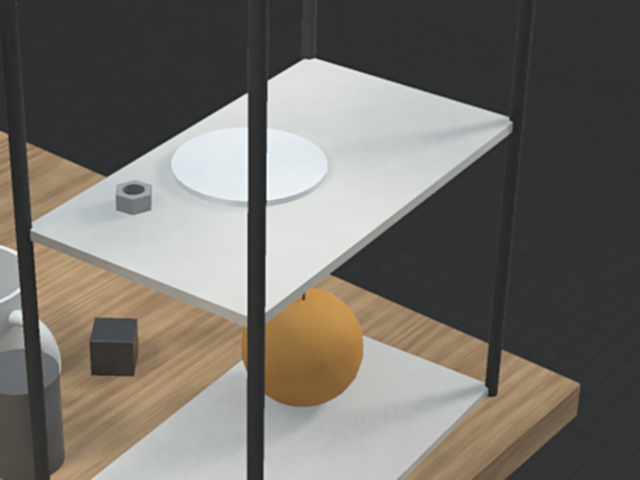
Q1. From this vantage point, how far off is the coaster near column 224, row 167? Answer in m. No need to be exact. Digits only.
A1. 0.97

Q2. How far is the nut near column 133, row 197 from me, looking through this camera? Answer in m. No need to be exact. Digits only.
A2. 0.92

Q3. Give me the range from the camera to the cube near column 114, row 346. Answer in m. No need to be exact. Digits only.
A3. 1.13

Q4. For this photo, is the point at column 39, row 57 or the point at column 160, row 381 closer to the camera?
A4. point at column 160, row 381

Q5. Report the point-to-point distance between the nut near column 133, row 197 and the cube near column 114, row 346. Answer in m. No need to be exact. Digits only.
A5. 0.24

